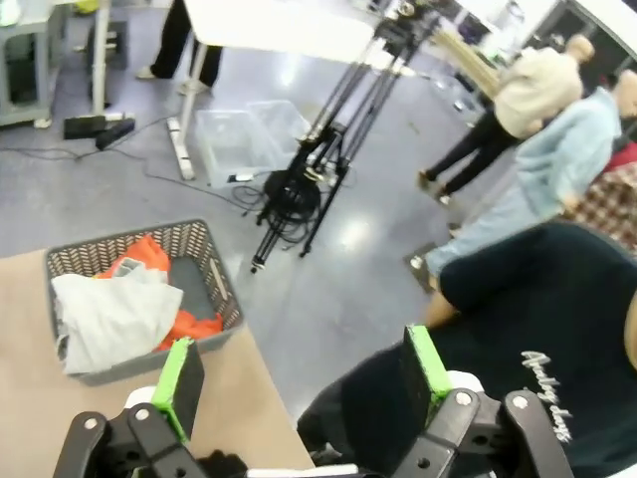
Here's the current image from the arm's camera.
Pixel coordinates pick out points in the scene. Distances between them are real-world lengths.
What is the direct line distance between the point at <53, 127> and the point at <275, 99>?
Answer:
Estimated: 1.71 m.
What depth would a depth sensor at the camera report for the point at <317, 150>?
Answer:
Maybe 1.43 m.
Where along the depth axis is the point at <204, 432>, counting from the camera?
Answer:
0.55 m from the camera.
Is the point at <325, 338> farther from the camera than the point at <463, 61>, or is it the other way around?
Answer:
The point at <463, 61> is the farther one.
